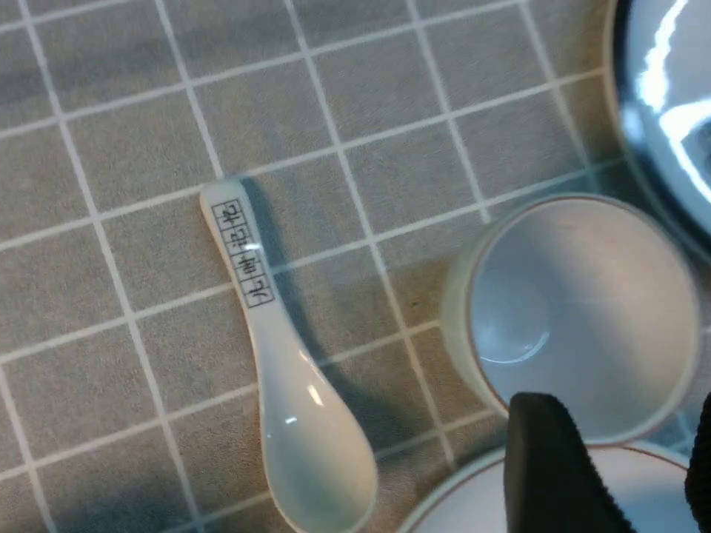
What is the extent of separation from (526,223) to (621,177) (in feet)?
0.174

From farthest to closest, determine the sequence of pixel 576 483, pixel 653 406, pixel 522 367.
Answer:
pixel 522 367 > pixel 653 406 > pixel 576 483

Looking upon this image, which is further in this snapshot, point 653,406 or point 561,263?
point 561,263

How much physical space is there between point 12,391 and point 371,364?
0.128 meters

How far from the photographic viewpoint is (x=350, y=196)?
0.263 meters

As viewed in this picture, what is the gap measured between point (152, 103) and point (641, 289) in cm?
20.2

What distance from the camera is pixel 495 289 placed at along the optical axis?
267mm

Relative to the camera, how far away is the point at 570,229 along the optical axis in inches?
10.43

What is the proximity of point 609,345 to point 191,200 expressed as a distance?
0.566ft

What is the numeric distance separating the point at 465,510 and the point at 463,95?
0.161 meters

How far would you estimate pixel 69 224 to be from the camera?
0.808ft

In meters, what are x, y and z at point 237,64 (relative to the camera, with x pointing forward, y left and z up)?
(0.262, 0.046, 0.078)

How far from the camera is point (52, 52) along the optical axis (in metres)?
0.252

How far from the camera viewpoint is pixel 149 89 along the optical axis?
0.839ft

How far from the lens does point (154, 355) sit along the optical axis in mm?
246

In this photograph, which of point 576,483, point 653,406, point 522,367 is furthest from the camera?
point 522,367

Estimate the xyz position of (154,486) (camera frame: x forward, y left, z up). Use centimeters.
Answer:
(24.1, 7.2, -7.9)

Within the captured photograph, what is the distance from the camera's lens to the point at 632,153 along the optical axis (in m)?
0.267

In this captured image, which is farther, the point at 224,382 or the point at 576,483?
the point at 224,382

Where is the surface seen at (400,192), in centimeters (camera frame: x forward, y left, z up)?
(26.6, -1.8, 3.0)

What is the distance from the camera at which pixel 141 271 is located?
0.248 m

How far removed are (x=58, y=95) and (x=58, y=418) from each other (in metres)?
0.118
